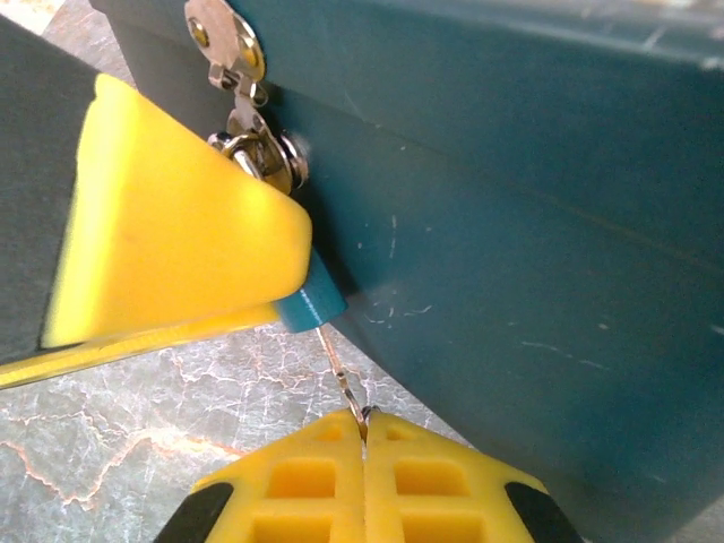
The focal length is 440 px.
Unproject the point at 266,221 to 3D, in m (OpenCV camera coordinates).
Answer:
(-0.016, -0.007, 0.069)

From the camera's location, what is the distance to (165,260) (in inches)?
2.25

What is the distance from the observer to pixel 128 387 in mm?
227

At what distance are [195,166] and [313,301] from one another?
32 millimetres

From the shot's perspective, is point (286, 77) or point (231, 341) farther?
point (231, 341)

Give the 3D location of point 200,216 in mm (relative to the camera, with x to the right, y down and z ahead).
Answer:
(-23, -7, 61)

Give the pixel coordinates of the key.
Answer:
(342, 379)

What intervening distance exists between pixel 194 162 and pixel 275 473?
4.9 cm

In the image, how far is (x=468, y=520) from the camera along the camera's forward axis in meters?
0.059

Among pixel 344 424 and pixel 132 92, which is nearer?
pixel 132 92

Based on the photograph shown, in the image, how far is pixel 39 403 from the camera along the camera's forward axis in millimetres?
256

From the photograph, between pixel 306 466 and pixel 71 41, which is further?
pixel 71 41

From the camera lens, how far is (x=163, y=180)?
57 mm

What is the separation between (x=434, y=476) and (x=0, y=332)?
0.063 metres

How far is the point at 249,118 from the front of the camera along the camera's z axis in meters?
0.077

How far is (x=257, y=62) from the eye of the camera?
65mm

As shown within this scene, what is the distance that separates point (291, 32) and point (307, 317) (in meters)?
0.046

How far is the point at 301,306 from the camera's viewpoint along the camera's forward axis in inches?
3.14
